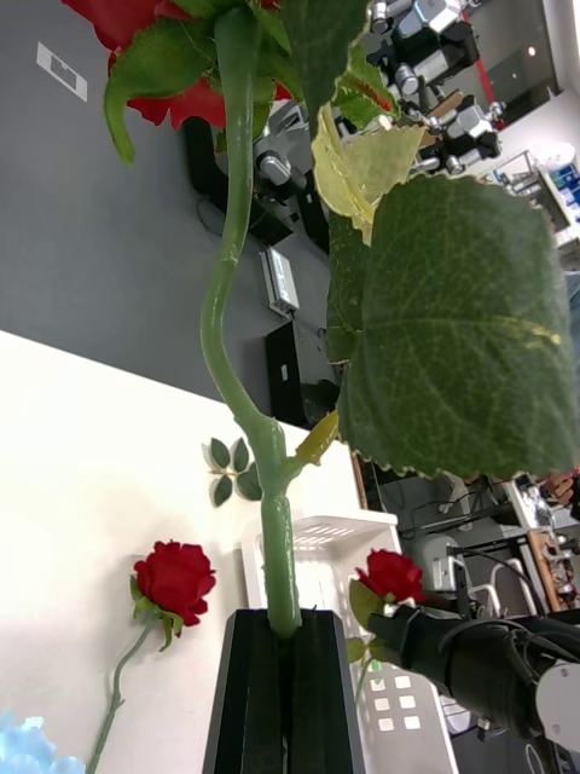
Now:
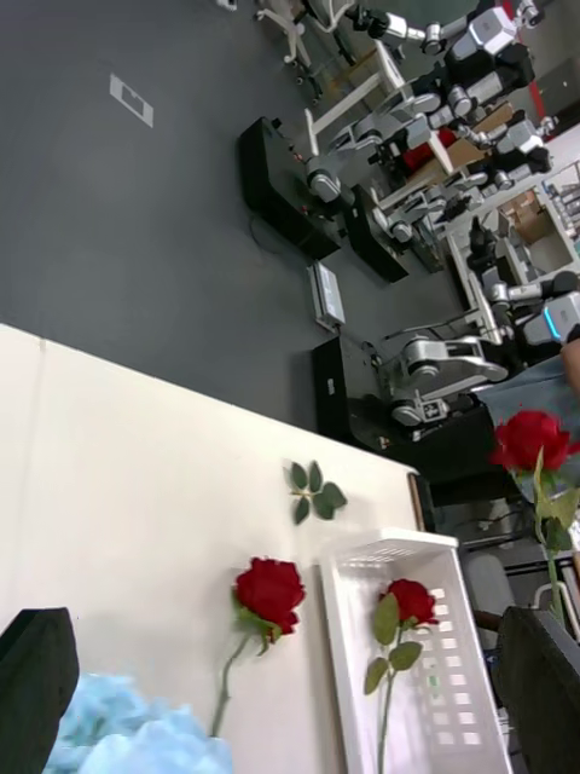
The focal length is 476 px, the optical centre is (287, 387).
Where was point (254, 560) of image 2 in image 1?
[157, 545]
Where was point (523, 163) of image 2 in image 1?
[473, 148]
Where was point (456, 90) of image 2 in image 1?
[402, 68]
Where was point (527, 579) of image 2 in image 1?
[485, 559]
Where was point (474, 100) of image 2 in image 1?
[420, 79]
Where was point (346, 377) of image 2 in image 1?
[299, 363]
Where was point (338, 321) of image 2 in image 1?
[293, 306]
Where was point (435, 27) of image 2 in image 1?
[381, 5]
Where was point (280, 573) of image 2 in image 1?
[186, 558]
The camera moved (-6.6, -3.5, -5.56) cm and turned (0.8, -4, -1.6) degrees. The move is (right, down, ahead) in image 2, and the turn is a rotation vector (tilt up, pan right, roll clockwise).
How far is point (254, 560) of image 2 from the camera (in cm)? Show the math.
Same point in image 1: (157, 545)
Lens distortion: small
With the camera's turn undone = (157, 545) rotated by (-0.8, 4, 1.6) degrees = (187, 547)
Disparity in x = 187 - 254 = -67 px
Pixels from centre = 187 - 287 = -100 px
Depth = (focal length · move right - pixels from centre · move ahead) / disparity = (476 · (-6.6) - (-100) · (-5.56)) / (-67) = (-3141.6 - 556) / (-67) = -3697.6 / (-67) = 55.2 cm
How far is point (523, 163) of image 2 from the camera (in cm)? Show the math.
Same point in image 1: (473, 148)
Lens distortion: small
With the camera's turn undone = (473, 148) rotated by (-0.8, 4, 1.6) degrees = (518, 155)
Disparity in y = 155 - 163 = -8 px, too small to triangulate
Estimated depth ≈ 330.1 cm
